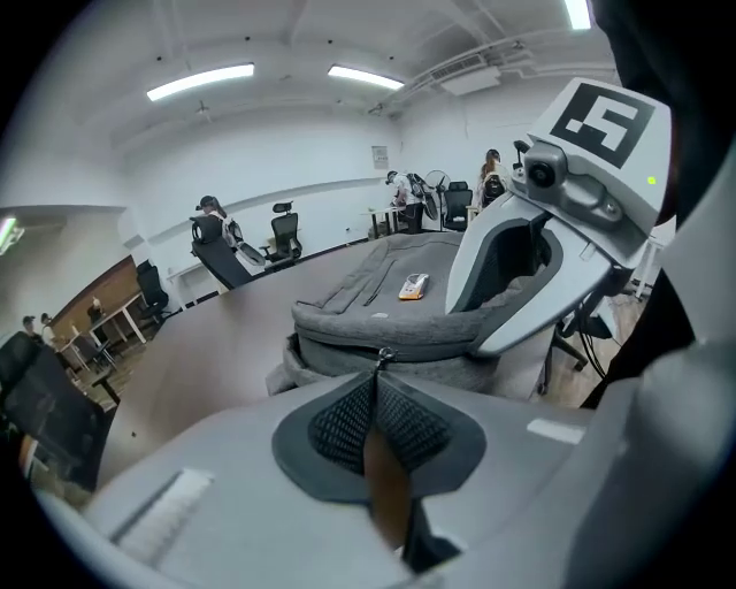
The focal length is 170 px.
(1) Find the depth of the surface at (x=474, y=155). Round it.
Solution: around 98 in
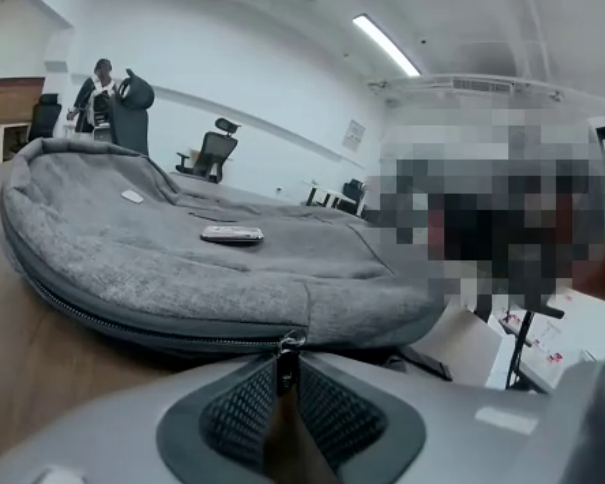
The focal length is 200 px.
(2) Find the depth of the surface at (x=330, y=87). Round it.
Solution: around 126 in
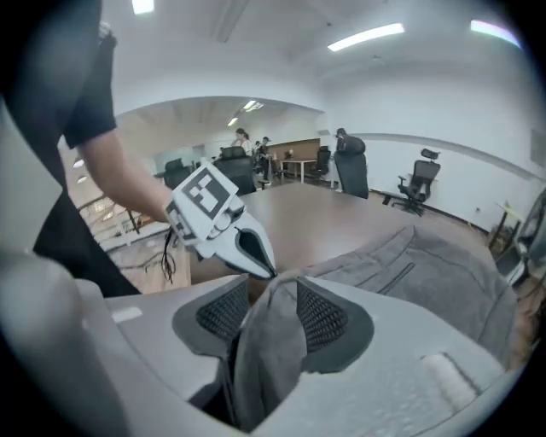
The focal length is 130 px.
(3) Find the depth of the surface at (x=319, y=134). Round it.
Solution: around 131 in
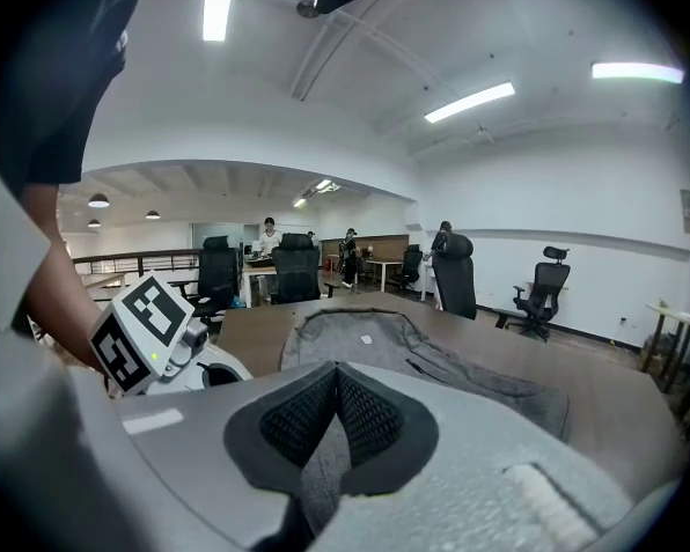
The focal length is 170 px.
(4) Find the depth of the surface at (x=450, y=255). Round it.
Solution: around 41 in
